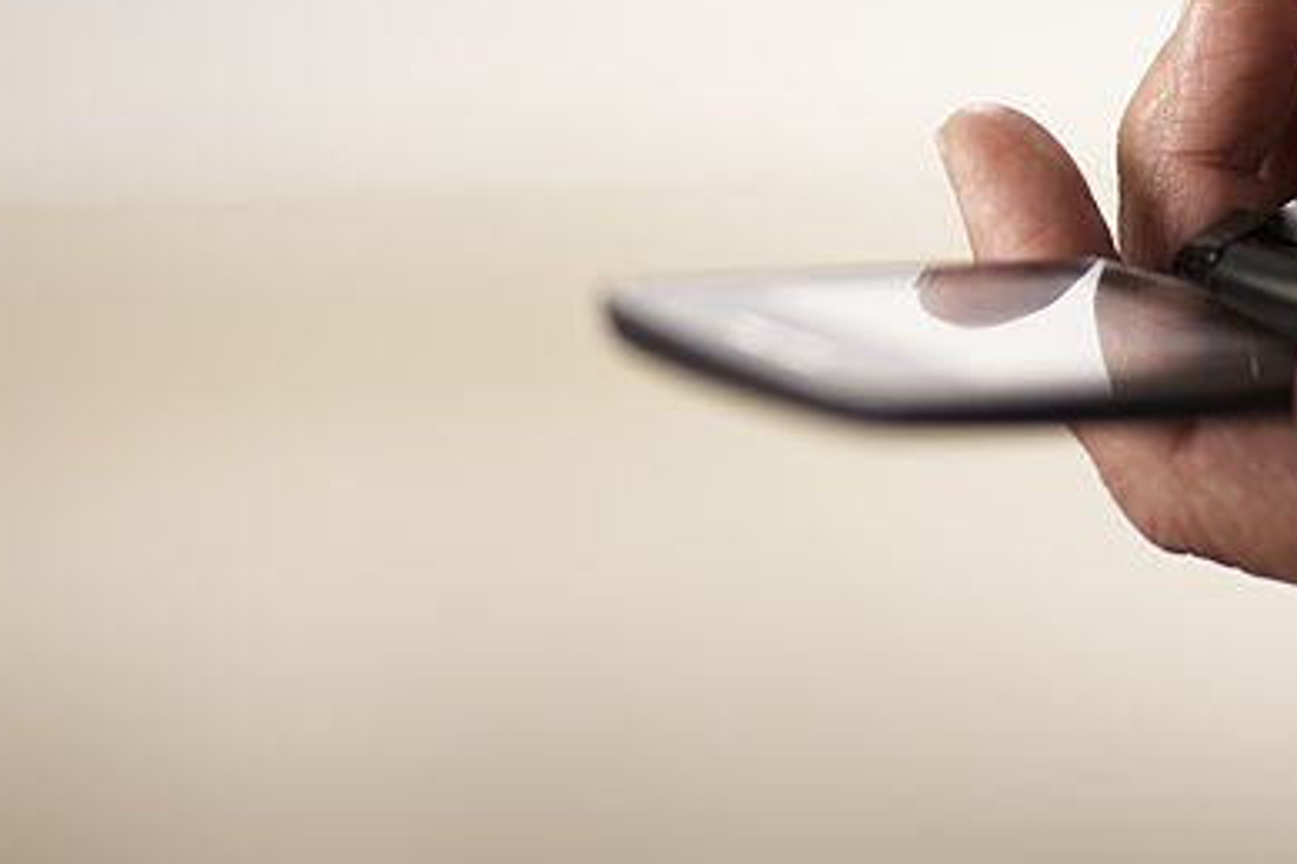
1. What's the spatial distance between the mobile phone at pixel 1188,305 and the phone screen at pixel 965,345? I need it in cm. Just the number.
4.5
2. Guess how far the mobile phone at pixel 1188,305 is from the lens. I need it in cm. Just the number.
40.5
